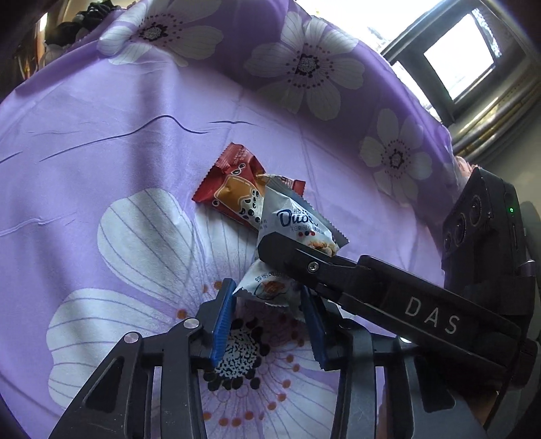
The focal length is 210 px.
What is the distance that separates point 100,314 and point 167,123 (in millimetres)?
143

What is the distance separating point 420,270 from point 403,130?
1.042 ft

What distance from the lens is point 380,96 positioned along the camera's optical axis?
322mm

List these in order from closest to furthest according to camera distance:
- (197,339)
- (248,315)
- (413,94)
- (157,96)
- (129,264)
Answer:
(197,339)
(129,264)
(248,315)
(157,96)
(413,94)

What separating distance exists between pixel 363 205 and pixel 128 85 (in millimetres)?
336

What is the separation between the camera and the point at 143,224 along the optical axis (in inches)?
4.36

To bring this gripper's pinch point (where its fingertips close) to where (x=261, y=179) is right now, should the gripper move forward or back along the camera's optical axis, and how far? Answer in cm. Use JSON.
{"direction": "forward", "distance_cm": 3.2}

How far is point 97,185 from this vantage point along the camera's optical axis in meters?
0.101

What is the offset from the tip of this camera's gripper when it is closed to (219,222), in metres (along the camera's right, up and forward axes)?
(-0.034, 0.041, 0.012)

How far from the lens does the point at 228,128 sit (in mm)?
197

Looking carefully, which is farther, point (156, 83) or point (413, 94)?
point (413, 94)

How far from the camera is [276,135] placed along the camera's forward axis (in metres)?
0.240

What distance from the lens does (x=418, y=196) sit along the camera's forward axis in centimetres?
44.0

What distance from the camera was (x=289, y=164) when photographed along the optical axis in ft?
0.725

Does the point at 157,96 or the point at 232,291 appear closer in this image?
the point at 232,291

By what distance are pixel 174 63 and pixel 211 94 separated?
74 mm

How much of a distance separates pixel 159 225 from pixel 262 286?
72 mm

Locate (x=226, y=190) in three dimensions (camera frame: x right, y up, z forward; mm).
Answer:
(-30, 29, 142)

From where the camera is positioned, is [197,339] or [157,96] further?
[157,96]

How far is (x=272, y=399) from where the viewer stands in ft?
0.331

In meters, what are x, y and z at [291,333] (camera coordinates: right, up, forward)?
(0.016, -0.071, 0.132)

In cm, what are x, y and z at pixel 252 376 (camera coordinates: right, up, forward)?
(-1.0, -8.9, 10.5)

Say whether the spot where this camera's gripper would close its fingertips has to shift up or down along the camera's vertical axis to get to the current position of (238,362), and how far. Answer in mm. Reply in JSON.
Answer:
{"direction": "down", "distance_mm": 43}

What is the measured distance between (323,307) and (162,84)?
23.8 centimetres

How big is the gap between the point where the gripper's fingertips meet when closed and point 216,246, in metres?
0.042

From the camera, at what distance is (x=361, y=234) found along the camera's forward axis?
0.767ft

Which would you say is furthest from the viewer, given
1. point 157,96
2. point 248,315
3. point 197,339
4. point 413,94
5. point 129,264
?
point 413,94
